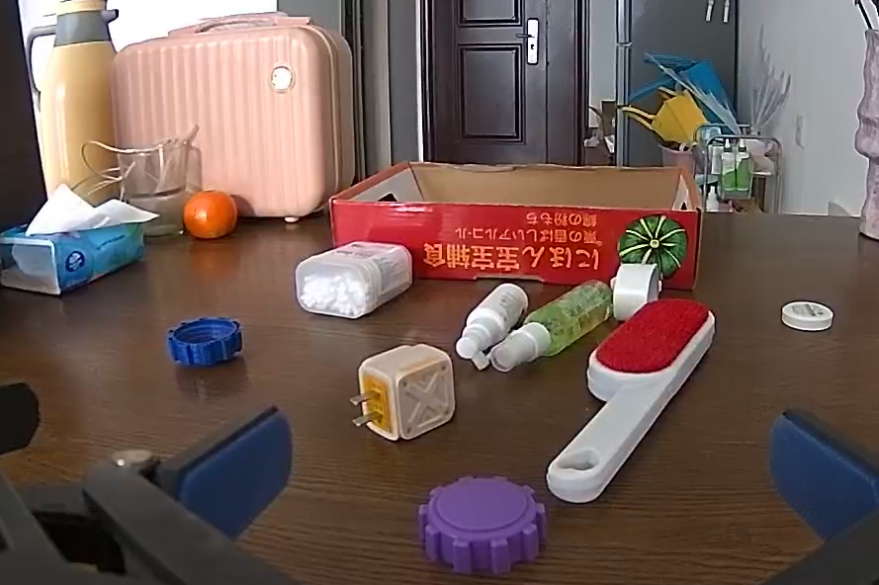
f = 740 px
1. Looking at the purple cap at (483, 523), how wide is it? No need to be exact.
I'd say 5 centimetres.
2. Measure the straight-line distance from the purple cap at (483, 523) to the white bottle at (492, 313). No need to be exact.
Around 22 centimetres, point to point.
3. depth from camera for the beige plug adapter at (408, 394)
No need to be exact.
Roughly 38 centimetres from the viewpoint.
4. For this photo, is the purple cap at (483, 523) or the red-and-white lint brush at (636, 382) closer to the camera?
The purple cap is closer to the camera.
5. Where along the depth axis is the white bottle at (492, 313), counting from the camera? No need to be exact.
That's 50 centimetres.
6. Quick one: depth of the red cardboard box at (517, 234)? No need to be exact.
About 62 centimetres.
